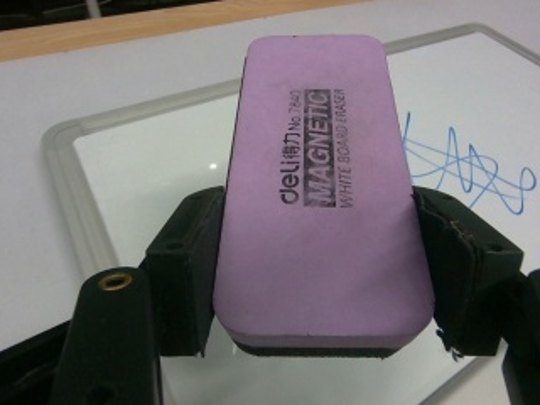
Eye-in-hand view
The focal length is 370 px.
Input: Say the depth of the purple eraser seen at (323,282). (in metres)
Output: 0.079 metres
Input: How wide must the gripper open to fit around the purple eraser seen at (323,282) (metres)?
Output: 0.045 metres
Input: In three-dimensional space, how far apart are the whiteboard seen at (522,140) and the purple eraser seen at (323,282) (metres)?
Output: 0.281 metres
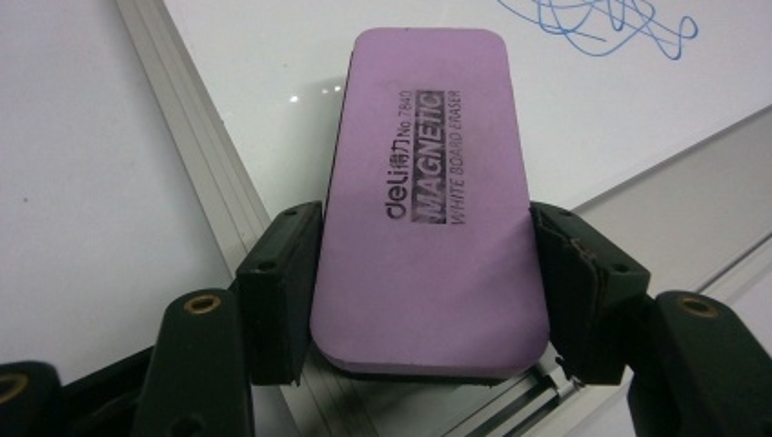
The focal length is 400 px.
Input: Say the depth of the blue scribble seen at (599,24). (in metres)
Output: 0.216 metres
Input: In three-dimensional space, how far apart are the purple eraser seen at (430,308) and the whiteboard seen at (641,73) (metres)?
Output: 0.195 metres
